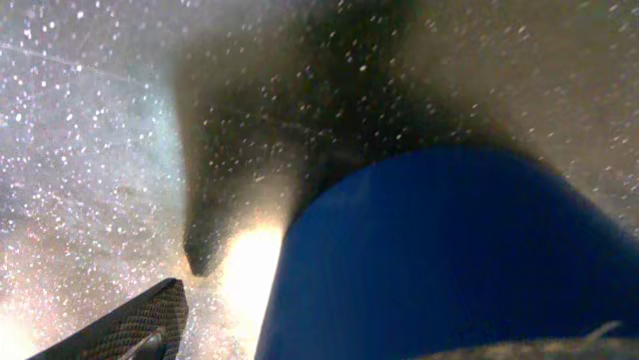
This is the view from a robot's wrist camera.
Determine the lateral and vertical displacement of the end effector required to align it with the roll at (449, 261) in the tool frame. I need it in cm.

Right 2.1 centimetres and up 4.0 centimetres.

